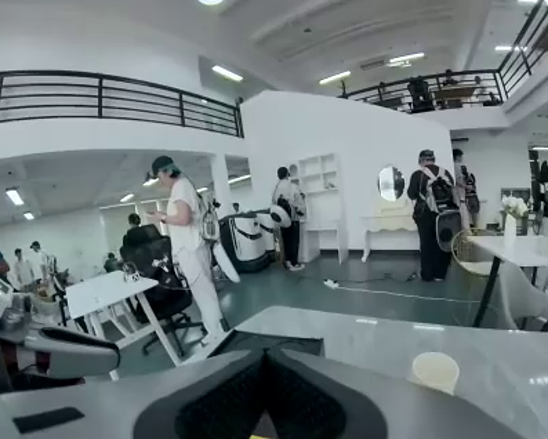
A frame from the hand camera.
What's the distance from my viewpoint to pixel (119,155)? Reply in plain English.
Answer: Relative to the camera, pixel (119,155) sits at a depth of 2.87 m.
depth of pixel (367,126)
Reply in plain English.
Answer: The depth of pixel (367,126) is 3.34 m.
the depth at pixel (298,174)? Reply in plain English.
Answer: In this image, the depth of pixel (298,174) is roughly 4.02 m.
Tell me how far into the scene pixel (195,262) sits, measured from the camera. Reply in plain English.
Answer: Pixel (195,262) lies at roughly 1.57 m from the camera.
Which of these two is further from the camera: pixel (372,287), pixel (389,370)? Reply in plain English.
Answer: Comparing pixel (389,370) and pixel (372,287), the more distant object is pixel (372,287).
Estimate depth: pixel (356,127). Reply in plain English.
Answer: In this image, the depth of pixel (356,127) is roughly 3.42 m.
what is distance between pixel (195,262) and pixel (367,126)
Reply in plain English.
Answer: Going straight from pixel (195,262) to pixel (367,126) covers 3.45 m.
